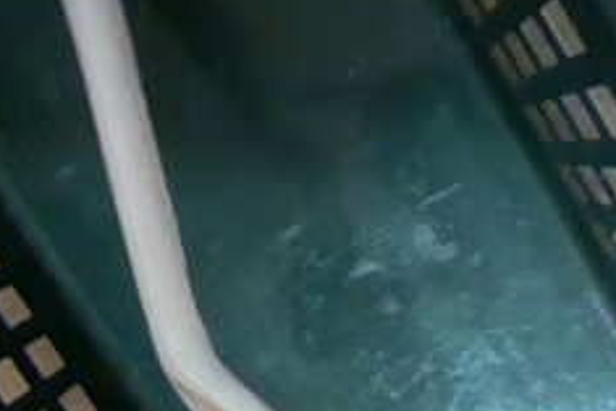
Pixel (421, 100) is 0.000 m above the table.
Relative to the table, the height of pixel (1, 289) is 0.018 m.
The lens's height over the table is 0.185 m.
